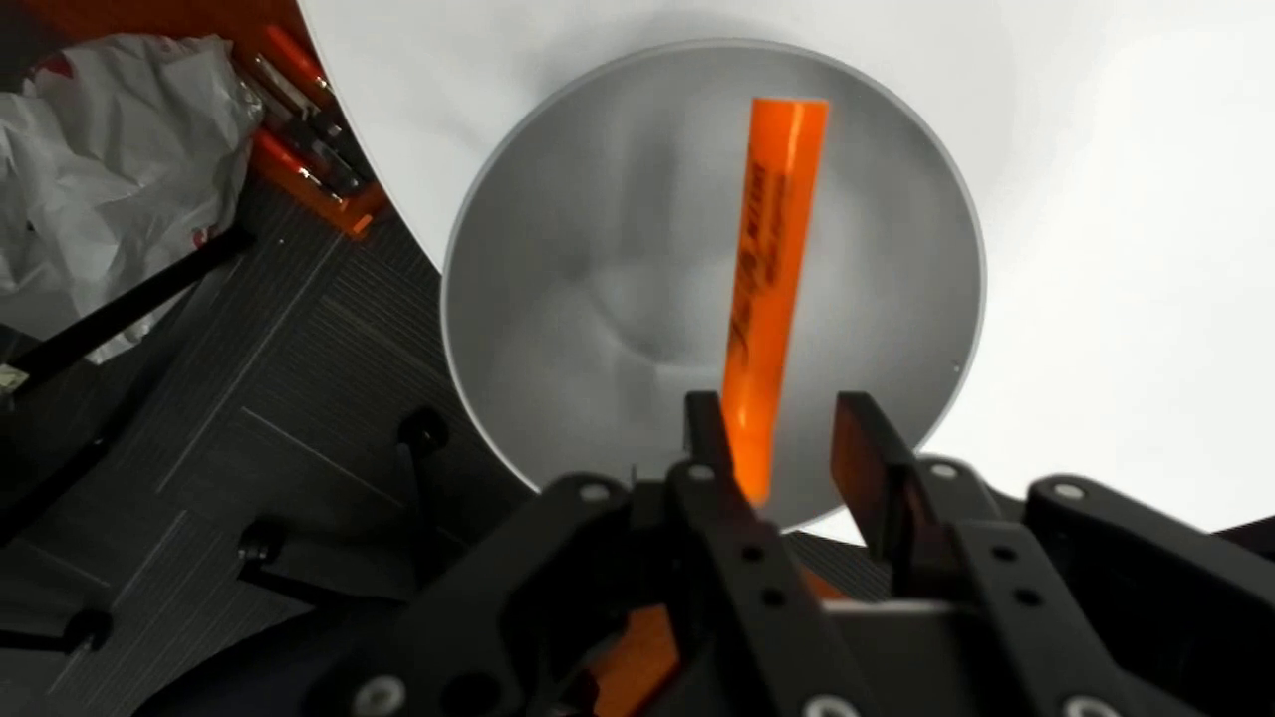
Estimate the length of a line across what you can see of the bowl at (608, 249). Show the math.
Physical size ≈ 16.7 cm
Edges: (453, 232), (983, 319)
Apparent size = √((983 − 453)² + (319 − 232)²) = 537 px
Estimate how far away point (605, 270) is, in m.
0.29
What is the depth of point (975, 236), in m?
0.22
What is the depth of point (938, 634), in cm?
9.1
